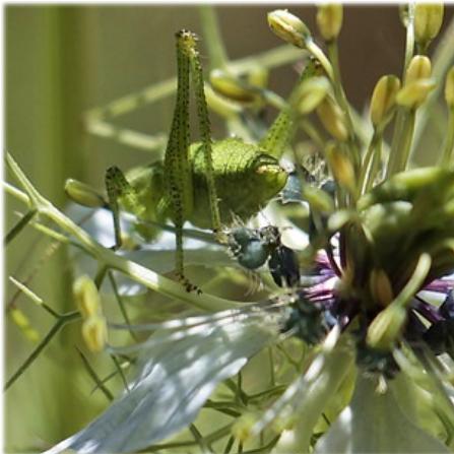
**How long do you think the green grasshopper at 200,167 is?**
0.019 m

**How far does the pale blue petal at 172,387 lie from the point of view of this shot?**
0.122 m

